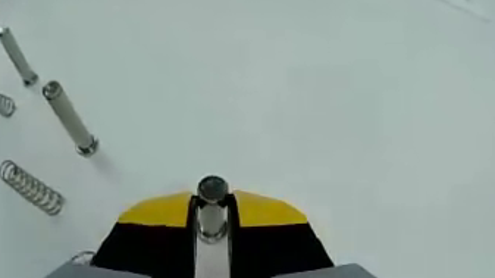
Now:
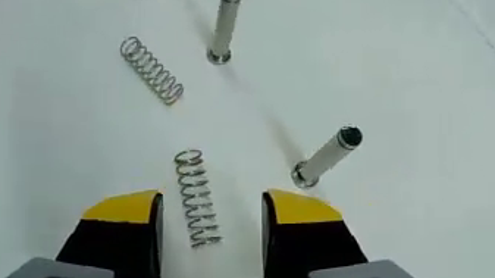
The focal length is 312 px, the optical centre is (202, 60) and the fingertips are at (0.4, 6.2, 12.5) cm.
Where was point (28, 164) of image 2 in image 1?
out of view
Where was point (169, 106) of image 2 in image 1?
[55, 216]
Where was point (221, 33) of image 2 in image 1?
[70, 126]
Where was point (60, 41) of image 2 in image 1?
out of view
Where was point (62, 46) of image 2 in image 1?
out of view
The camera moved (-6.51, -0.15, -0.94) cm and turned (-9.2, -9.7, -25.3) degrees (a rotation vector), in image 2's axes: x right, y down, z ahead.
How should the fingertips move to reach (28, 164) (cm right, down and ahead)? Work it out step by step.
Same point in image 1: out of view, so can't triangulate
Depth ≈ 15.3 cm
Right of the camera ≈ -10.1 cm
Down from the camera ≈ 6.0 cm
Offset = (right, down, depth) - fingertips = (-10.1, 6.0, 15.3) - (0.4, 6.2, 12.5) = (-10.5, -0.2, 2.8) cm
Between the fingers? no
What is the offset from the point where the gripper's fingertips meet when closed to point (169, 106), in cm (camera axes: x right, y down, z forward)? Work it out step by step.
Same point in image 1: (55, 216)
Lens distortion: too large to triangulate
Depth ≈ 18.8 cm
Right of the camera = (x - centre x) × depth / focal length = (169 - 202) × 18.8 / 312 = -2.0 cm
Down from the camera = (y - centre y) × depth / focal length = (106 - 60) × 18.8 / 312 = 2.8 cm
Offset = (right, down, depth) - fingertips = (-2.0, 2.8, 18.8) - (0.4, 6.2, 12.5) = (-2.4, -3.4, 6.3) cm
Between the fingers? no
